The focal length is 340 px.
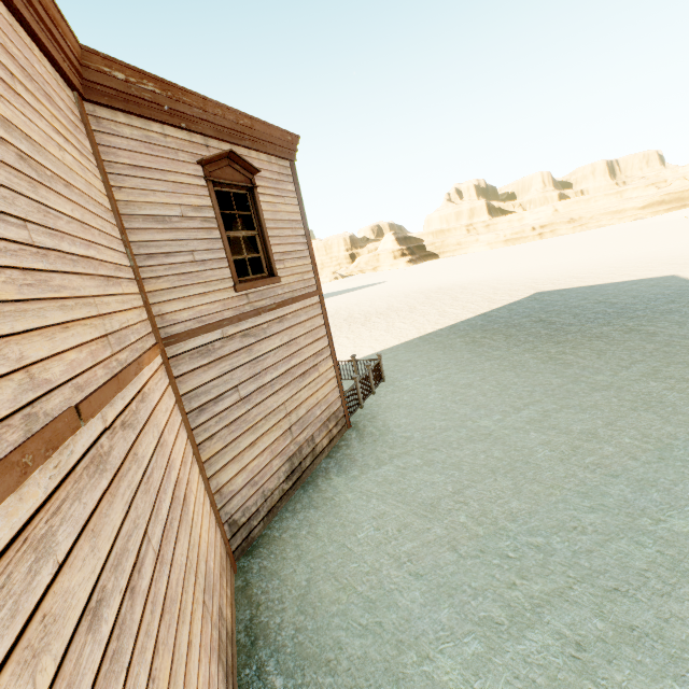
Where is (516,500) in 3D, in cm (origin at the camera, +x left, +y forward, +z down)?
(-278, 558, 252)

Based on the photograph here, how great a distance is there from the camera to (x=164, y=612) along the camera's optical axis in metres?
2.48

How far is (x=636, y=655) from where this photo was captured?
336cm

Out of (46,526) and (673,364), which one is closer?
(46,526)

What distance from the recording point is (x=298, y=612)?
448 centimetres

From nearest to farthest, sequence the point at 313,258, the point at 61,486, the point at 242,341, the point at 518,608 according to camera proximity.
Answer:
the point at 61,486 < the point at 518,608 < the point at 242,341 < the point at 313,258

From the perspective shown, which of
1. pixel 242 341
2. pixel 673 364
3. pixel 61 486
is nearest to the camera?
pixel 61 486

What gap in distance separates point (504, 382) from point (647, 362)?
373 centimetres

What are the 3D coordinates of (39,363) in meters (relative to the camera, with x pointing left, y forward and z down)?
(1.61, 1.81, 0.10)

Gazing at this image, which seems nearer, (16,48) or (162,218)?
(16,48)

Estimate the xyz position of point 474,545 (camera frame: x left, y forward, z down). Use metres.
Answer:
(-1.85, 4.92, 2.87)

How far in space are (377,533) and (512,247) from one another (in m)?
87.7

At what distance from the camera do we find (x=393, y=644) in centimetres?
389

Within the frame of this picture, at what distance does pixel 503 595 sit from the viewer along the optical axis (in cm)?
416

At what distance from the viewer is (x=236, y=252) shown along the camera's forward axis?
29.1 ft

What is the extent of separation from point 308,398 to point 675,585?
6043 millimetres

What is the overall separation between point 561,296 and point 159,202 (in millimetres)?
20742

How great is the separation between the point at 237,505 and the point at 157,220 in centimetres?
447

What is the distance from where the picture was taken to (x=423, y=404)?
9.65 meters

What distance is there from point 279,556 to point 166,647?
3.34 metres

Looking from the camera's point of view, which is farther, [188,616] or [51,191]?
[188,616]

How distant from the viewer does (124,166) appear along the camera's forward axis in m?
4.36

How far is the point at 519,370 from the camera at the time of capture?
10555 mm
